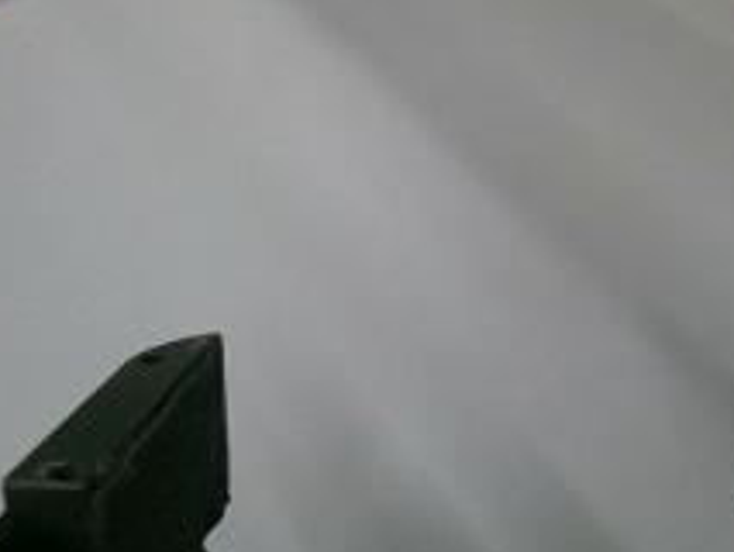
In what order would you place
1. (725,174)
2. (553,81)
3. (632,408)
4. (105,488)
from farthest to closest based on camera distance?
(553,81) > (725,174) > (632,408) > (105,488)

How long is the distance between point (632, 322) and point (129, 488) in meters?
0.107

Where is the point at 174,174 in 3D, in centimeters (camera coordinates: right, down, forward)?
(-4.5, -2.4, 18.1)

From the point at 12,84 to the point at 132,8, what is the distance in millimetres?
39

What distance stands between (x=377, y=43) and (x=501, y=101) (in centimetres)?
3.9

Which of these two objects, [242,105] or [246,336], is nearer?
[246,336]

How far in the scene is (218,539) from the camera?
0.131 meters

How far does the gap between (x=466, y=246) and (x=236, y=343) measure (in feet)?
0.171

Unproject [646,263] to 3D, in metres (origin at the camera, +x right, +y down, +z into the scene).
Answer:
(0.058, -0.002, 0.152)

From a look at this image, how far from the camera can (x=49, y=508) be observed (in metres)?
0.063

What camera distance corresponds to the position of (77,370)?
155 millimetres

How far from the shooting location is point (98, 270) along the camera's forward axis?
0.552 ft

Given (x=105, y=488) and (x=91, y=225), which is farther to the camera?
(x=91, y=225)

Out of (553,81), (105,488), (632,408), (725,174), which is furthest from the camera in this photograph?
(553,81)

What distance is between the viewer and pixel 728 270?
0.148m

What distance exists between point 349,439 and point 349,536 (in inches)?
0.70

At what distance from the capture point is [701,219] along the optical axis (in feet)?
0.512

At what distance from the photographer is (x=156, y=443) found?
2.90 inches

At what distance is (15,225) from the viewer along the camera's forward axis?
0.178m

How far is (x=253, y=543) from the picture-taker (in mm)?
130

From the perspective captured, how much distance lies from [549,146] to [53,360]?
0.384ft

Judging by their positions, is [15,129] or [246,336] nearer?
[246,336]

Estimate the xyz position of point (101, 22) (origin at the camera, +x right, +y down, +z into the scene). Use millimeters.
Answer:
(-73, -70, 216)
